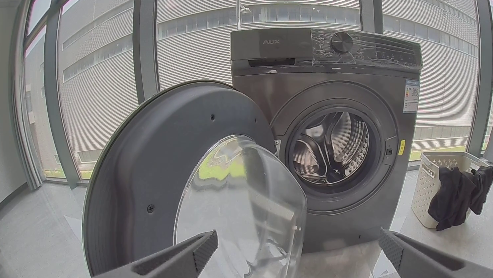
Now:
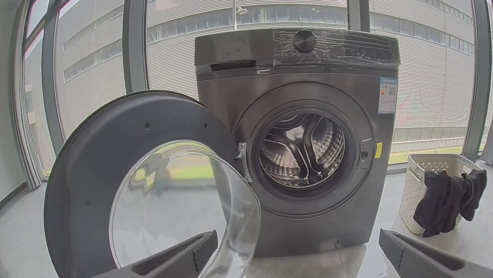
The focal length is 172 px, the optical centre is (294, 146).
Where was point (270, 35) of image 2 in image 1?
[308, 35]
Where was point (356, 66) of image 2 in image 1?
[385, 69]
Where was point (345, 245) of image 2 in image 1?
[365, 240]
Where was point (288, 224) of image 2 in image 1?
[315, 220]
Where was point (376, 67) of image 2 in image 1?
[402, 69]
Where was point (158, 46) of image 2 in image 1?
[169, 43]
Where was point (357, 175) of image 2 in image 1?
[381, 171]
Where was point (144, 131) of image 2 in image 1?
[209, 123]
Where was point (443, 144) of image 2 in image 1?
[447, 143]
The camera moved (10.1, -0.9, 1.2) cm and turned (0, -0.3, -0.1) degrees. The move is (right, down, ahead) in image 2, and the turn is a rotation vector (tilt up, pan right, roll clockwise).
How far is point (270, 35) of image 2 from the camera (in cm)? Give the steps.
Same point in image 1: (308, 35)
Lens distortion: too large to triangulate
Depth ≈ 38.7 cm
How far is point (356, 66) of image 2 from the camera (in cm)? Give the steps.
Same point in image 1: (385, 69)
Lens distortion: too large to triangulate
Depth ≈ 42.7 cm
